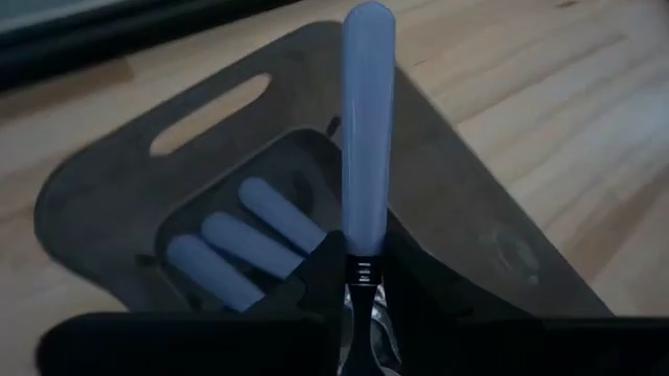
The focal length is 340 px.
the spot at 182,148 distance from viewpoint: 0.183 m
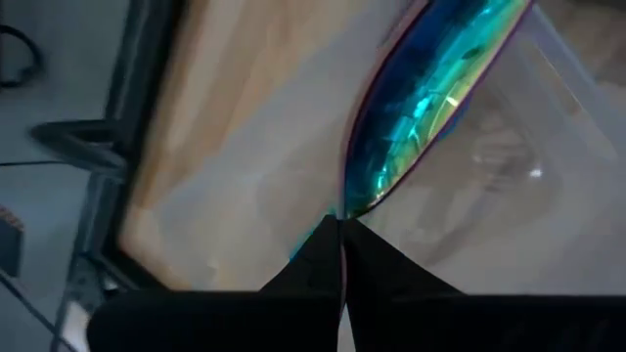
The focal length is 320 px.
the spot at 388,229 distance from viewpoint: 0.211 m
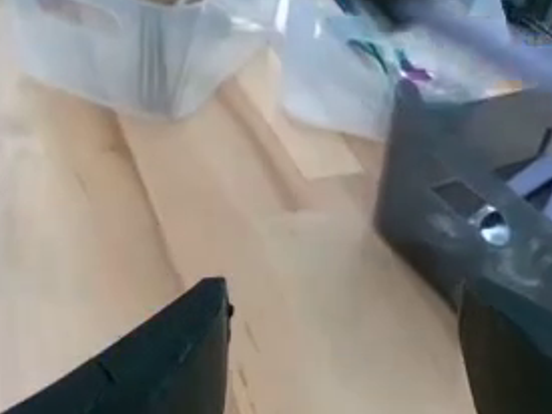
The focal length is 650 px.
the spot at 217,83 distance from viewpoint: 0.443 m
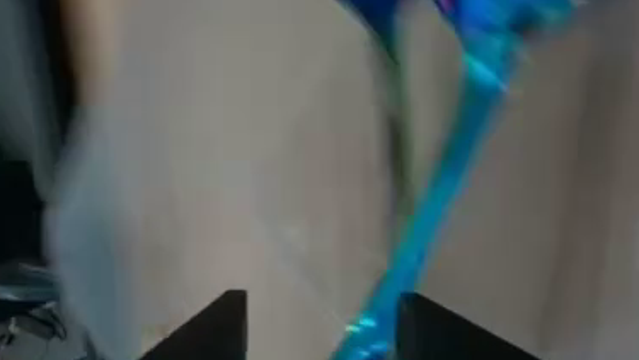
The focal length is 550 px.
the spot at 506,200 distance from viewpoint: 0.166 m
